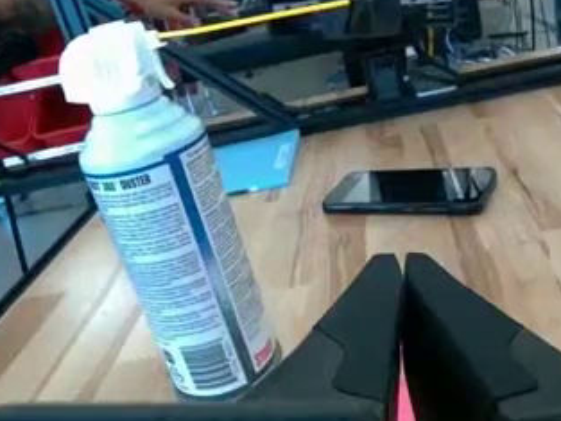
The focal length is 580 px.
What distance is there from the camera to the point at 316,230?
1.708ft

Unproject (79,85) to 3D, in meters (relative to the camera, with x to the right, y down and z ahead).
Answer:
(-0.094, -0.060, 0.287)

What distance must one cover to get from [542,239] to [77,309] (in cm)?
37.4

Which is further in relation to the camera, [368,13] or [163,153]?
[368,13]

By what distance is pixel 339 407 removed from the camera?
3.7 cm

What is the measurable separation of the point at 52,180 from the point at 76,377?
19.85 inches

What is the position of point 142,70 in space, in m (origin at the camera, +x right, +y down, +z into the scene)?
(-0.065, -0.067, 0.287)

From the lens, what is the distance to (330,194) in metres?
0.565

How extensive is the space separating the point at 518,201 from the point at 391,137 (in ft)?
0.790

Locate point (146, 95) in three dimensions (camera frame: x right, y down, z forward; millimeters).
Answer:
(-64, -56, 290)

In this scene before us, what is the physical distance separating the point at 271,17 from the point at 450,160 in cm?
22.7

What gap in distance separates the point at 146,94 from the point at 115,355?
21.9 centimetres

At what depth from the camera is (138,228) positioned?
30.0cm

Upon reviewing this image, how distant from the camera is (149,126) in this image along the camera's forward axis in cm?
29.0

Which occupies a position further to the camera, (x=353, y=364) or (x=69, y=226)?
(x=69, y=226)

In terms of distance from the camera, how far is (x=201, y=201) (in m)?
0.307

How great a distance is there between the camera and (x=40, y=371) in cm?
44.1

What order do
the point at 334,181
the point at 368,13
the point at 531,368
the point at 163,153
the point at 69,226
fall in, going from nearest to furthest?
the point at 531,368, the point at 163,153, the point at 368,13, the point at 334,181, the point at 69,226

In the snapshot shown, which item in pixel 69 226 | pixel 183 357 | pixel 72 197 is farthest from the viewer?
pixel 72 197

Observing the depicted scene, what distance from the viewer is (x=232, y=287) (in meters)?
0.332

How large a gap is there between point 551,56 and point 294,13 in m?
0.433

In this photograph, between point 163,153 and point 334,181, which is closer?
point 163,153

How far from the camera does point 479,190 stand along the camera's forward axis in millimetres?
488
